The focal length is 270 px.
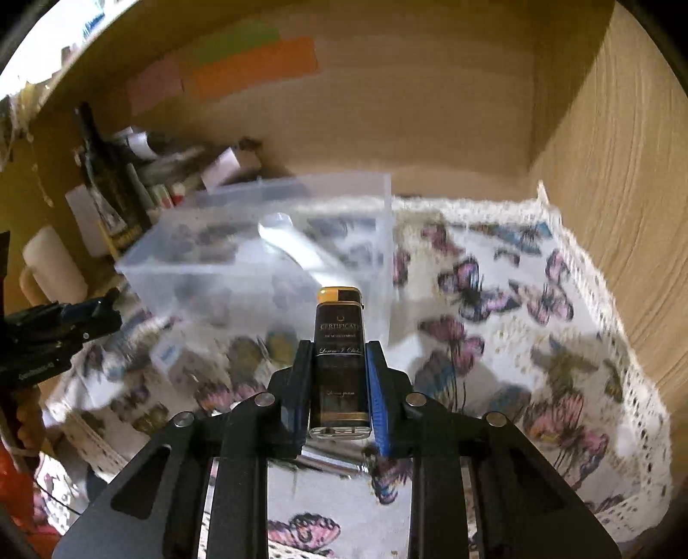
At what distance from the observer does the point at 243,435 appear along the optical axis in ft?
0.202

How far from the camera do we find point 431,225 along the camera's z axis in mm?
304

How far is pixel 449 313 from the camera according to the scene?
0.681 ft

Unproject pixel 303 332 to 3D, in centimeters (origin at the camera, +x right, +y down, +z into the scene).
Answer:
(-2.6, 3.7, 20.6)

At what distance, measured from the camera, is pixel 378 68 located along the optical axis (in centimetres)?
26.6

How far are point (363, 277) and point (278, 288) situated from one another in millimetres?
58

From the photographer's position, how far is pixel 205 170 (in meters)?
0.340

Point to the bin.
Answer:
(258,258)

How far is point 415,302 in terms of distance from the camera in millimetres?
220

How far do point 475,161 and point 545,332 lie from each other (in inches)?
10.83

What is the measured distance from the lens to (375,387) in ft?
0.292

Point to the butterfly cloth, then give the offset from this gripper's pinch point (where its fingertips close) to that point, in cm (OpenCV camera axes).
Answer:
(538, 344), offset (15.9, 1.1, 3.3)

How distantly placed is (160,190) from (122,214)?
7.2cm

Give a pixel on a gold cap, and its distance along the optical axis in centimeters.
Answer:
[335, 295], 13.4 centimeters

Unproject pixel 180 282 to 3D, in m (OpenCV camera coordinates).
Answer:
(-0.126, -0.002, 0.188)

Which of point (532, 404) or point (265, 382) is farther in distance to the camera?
point (265, 382)

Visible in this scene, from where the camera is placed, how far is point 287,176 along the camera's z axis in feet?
1.335

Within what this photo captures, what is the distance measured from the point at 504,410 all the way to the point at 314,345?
12.0 cm

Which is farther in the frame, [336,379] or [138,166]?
[138,166]

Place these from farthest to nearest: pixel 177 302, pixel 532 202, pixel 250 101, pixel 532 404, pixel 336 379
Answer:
pixel 250 101, pixel 532 202, pixel 177 302, pixel 532 404, pixel 336 379
